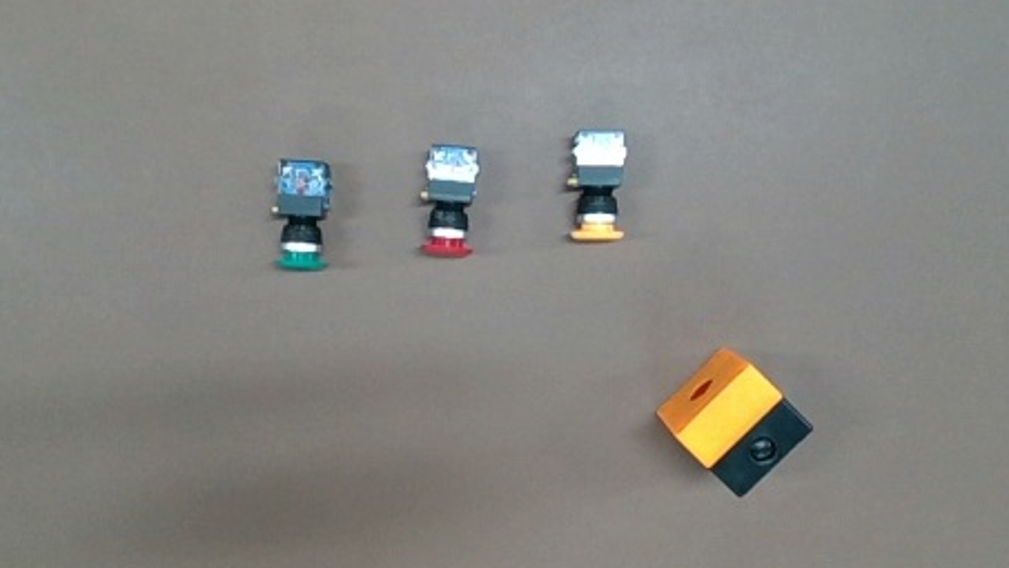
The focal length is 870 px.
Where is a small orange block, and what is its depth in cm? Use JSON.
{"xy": [727, 395], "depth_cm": 58.5}
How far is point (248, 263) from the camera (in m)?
0.65
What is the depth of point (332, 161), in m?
0.64
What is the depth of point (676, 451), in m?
0.67
